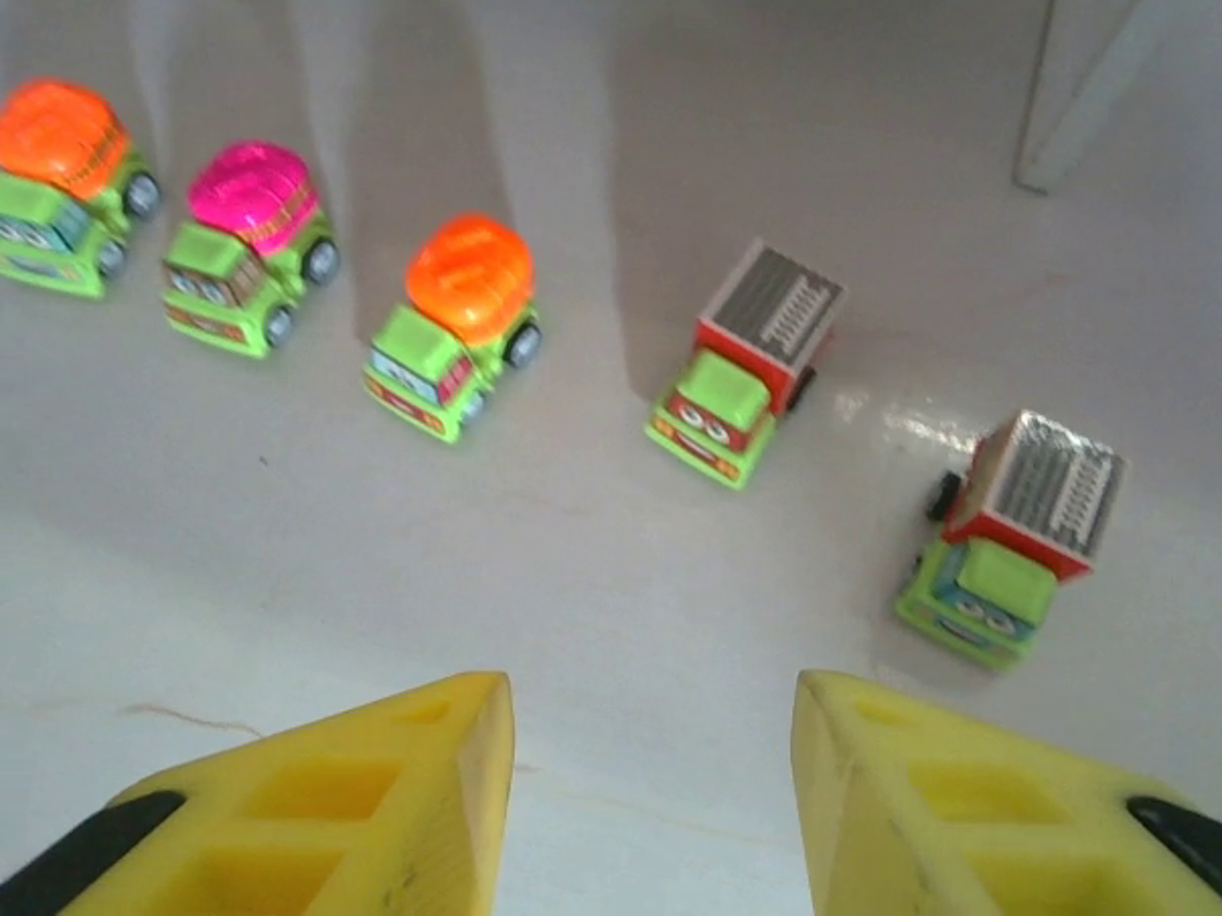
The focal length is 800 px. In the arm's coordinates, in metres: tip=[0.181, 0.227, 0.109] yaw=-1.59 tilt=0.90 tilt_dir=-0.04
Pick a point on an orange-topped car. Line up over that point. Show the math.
Orange-topped car: at (438, 357)
Going straight down, the gripper lands at: (641, 752)
Gap right in the image ≈ -0.050 m
Gap up in the image ≈ 0.085 m
Image right, in the arm's axes = (cos(yaw), sin(yaw)) = (cos(-1.59), sin(-1.59)) = (-0.019, -1.000)
Image up, in the arm's axes = (-sin(yaw), cos(yaw)) = (1.000, -0.019)
Move = gap right × image right + gap up × image up = -0.050 × (-0.019, -1.000) + 0.085 × (1.000, -0.019) = (0.086, 0.048) m
New position = tip + move = (0.181, 0.227) + (0.086, 0.048) = (0.267, 0.275) m
Length of the move = √(0.086² + 0.048²) = 0.098 m
Lined up to begin with (within 0.02 m)? 0.098 ≥ 0.02, so no
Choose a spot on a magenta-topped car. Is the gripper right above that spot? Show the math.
Magenta-topped car: at (240, 268)
Going straight down, the gripper lands at: (641, 752)
Gap right in the image ≈ -0.103 m
Gap up in the image ≈ 0.110 m
Image right, in the arm's axes = (cos(yaw), sin(yaw)) = (cos(-1.59), sin(-1.59)) = (-0.019, -1.000)
Image up, in the arm's axes = (-sin(yaw), cos(yaw)) = (1.000, -0.019)
Move = gap right × image right + gap up × image up = -0.103 × (-0.019, -1.000) + 0.110 × (1.000, -0.019) = (0.112, 0.101) m
New position = tip + move = (0.181, 0.227) + (0.112, 0.101) = (0.293, 0.328) m
Length of the move = √(0.112² + 0.101²) = 0.151 m
Lined up (within 0.02 m)? 0.151 ≥ 0.02, so no
